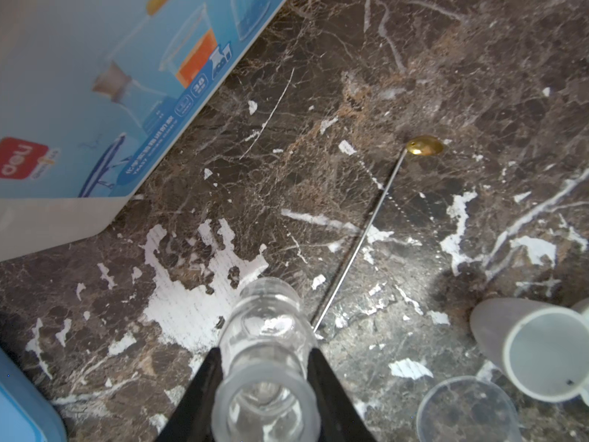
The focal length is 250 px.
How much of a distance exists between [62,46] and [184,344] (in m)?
0.17

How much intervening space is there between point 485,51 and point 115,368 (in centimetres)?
32.3

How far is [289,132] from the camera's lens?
167mm

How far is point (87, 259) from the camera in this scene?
16.7 cm

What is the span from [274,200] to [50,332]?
7.79 inches

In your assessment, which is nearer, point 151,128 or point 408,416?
point 151,128

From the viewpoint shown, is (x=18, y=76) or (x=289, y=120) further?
(x=289, y=120)

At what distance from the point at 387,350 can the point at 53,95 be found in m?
0.21

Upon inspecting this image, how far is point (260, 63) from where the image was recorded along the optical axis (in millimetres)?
164

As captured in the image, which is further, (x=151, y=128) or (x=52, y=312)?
(x=52, y=312)

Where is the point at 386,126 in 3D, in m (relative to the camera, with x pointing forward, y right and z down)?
(0.169, 0.058, -0.057)

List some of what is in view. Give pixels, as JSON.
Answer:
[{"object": "glass flask", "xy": [265, 344]}]

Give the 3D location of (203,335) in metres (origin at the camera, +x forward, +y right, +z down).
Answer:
(0.173, -0.067, 0.078)

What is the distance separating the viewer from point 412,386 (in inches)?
7.06

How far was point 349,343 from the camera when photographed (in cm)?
17.6

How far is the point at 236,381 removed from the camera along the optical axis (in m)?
0.08

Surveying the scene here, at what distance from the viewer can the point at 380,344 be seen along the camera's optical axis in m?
0.18

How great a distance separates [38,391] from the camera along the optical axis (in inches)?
6.65
